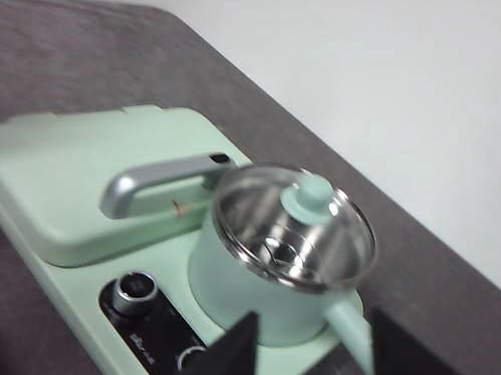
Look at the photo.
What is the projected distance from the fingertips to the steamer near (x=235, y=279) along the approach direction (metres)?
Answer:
0.218
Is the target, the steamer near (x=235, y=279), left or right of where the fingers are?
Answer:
left
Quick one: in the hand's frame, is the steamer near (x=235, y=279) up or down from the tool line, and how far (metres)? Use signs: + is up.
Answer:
-0.107
